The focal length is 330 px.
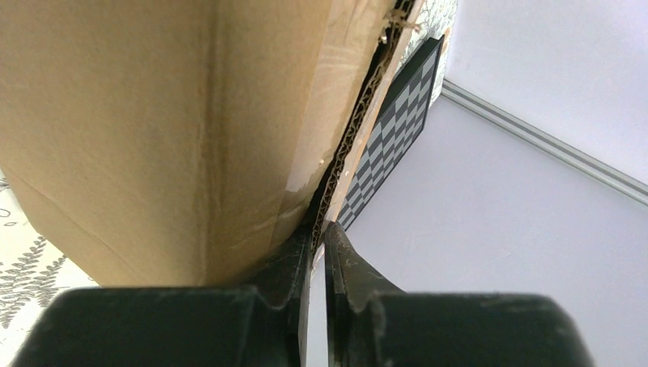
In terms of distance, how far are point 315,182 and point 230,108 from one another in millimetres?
59

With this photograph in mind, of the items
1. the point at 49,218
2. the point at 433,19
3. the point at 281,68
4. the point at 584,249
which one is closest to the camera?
the point at 281,68

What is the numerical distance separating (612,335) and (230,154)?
0.882m

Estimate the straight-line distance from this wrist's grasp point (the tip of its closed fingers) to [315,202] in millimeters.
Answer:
25

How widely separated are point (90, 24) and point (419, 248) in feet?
2.519

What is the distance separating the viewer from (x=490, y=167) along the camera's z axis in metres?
0.762

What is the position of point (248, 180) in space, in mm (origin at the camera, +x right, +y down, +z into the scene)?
(-19, -2, 81)

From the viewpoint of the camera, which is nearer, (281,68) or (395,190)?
(281,68)

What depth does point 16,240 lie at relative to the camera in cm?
16.7

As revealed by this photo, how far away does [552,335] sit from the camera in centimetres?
3.1

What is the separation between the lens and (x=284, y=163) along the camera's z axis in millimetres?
91

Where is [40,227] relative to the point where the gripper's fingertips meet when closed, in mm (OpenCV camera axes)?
(-138, 1, 11)

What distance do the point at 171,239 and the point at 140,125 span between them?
0.034 meters

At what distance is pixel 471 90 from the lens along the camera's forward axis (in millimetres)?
764

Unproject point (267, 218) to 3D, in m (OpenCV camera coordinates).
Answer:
(-0.018, 0.009, 0.100)

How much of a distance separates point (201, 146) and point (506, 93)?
2.520 ft

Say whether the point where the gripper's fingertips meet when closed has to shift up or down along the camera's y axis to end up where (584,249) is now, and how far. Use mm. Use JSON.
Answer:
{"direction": "down", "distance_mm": 114}

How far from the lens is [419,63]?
47.8 cm

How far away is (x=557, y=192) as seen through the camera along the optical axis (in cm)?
72.2

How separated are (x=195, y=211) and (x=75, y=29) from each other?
45 mm

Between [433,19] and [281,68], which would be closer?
[281,68]

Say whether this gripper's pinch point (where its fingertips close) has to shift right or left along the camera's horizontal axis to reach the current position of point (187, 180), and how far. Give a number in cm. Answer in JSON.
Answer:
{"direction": "left", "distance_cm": 2.8}

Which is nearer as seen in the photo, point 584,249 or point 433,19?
point 433,19

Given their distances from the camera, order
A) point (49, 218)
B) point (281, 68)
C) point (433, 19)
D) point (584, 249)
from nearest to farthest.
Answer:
point (281, 68) → point (49, 218) → point (433, 19) → point (584, 249)

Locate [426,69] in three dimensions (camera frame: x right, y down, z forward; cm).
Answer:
(15.8, -18.4, 51.1)

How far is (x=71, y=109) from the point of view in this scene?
0.275ft

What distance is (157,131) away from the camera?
6.9 cm
